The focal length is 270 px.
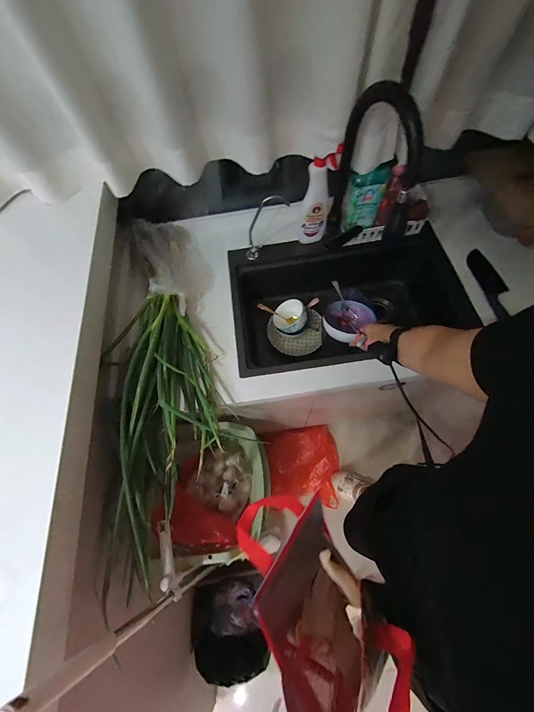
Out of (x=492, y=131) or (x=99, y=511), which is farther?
(x=492, y=131)

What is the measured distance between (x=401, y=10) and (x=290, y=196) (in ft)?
1.72

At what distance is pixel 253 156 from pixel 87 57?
365mm

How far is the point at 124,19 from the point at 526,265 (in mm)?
1220

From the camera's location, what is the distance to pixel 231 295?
2.774 ft

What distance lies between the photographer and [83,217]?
0.74 metres

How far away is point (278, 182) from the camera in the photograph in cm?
89.4

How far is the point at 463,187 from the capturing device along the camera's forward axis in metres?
1.02

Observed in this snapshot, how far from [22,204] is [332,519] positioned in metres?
1.62

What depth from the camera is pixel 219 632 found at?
98.5 cm

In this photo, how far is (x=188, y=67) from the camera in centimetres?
54.5

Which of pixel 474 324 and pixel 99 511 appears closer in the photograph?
pixel 99 511

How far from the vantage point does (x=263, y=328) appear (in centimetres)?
92.9

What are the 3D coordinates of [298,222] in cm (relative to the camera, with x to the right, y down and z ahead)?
(10.5, -44.7, 90.0)

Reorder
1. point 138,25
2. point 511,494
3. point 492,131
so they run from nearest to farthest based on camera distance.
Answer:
point 138,25 → point 511,494 → point 492,131

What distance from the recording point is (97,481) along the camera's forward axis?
61.4 cm

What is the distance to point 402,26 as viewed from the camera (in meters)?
0.45

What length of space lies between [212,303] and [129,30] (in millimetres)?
545

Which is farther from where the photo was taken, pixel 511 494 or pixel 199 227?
pixel 199 227

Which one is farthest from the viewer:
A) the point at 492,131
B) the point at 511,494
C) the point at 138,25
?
the point at 492,131

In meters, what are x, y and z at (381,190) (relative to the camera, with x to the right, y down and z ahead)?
(0.333, -0.482, 0.782)

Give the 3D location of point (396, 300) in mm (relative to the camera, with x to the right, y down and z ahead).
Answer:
(506, -218, 1046)

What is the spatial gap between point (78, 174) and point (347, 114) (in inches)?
27.70
